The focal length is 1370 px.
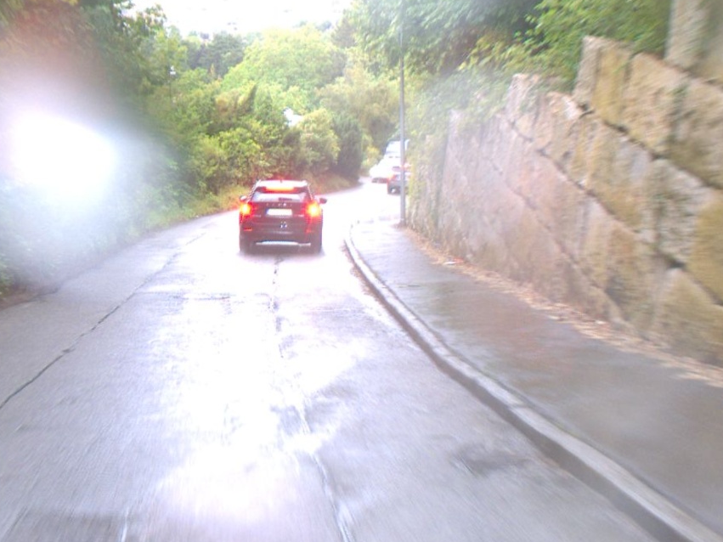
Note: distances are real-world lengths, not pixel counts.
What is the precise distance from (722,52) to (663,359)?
2.31 m

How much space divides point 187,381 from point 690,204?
416 centimetres

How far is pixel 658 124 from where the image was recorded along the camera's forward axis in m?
12.0

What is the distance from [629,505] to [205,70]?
4769 cm

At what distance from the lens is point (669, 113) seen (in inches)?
466

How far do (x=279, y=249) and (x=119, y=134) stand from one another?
3.94m

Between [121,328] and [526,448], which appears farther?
[121,328]

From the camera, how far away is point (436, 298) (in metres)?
16.2

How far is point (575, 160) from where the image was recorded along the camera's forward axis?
49.0ft

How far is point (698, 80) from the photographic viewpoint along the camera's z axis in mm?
11056

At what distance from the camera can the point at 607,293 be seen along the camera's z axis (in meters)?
13.3

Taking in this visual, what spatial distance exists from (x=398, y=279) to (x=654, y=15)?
20.2ft

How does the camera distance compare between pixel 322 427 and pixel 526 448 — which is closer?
pixel 526 448

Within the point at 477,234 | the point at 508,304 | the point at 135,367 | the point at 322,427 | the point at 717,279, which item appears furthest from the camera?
the point at 477,234

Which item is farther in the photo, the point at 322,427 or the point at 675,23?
the point at 675,23

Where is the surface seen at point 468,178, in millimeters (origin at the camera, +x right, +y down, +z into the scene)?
(1811, -1504, 23500)

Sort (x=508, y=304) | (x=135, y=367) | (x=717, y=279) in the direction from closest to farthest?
(x=717, y=279), (x=135, y=367), (x=508, y=304)

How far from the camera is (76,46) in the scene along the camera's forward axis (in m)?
25.3

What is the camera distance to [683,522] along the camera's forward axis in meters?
6.08

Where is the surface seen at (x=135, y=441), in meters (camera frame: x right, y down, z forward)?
(-1.36, 0.97, 8.22)

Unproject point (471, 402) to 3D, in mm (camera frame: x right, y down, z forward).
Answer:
(771, 884, 9958)

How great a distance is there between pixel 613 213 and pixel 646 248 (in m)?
1.21

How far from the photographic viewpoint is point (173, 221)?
4234cm
